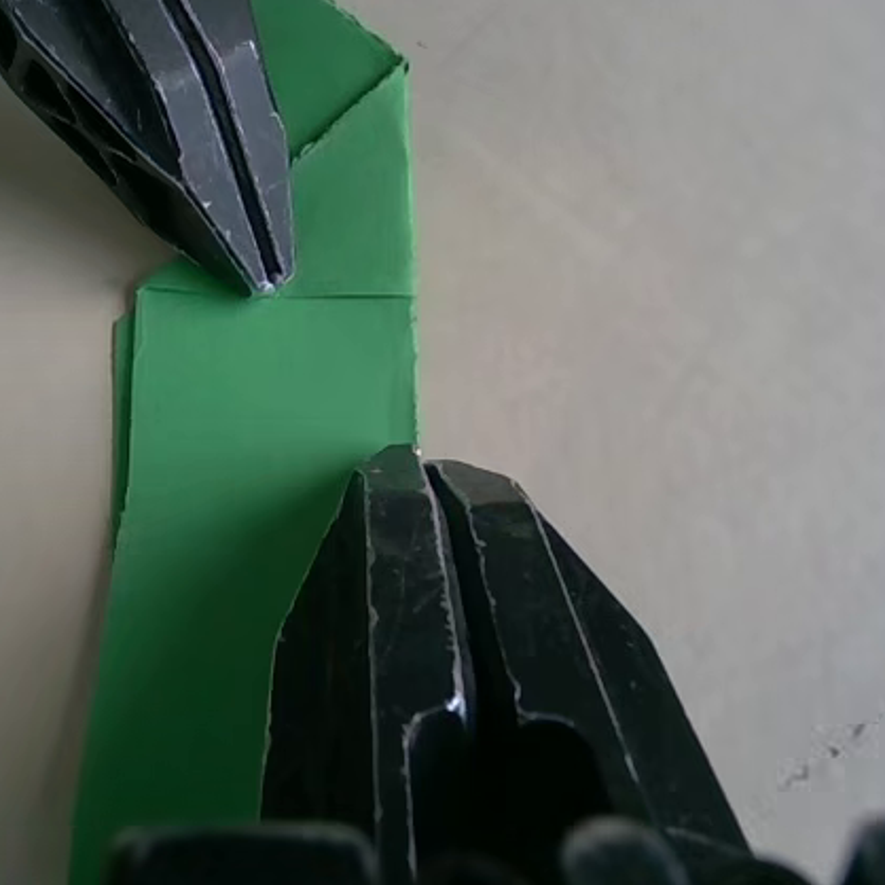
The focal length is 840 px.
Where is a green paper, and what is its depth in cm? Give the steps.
Position in the image: (255, 401)
Endpoints: (117, 414), (414, 440)
Size in the image = √((414 - 117)² + (440 - 414)²) = 298 px
Actual size ≈ 3.8 cm
Depth = focal length × actual size / size in the image = 840 × 3.8 / 298 = 10.7 cm
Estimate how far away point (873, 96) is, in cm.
13.8
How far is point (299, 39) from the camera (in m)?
0.122
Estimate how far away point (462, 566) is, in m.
0.071
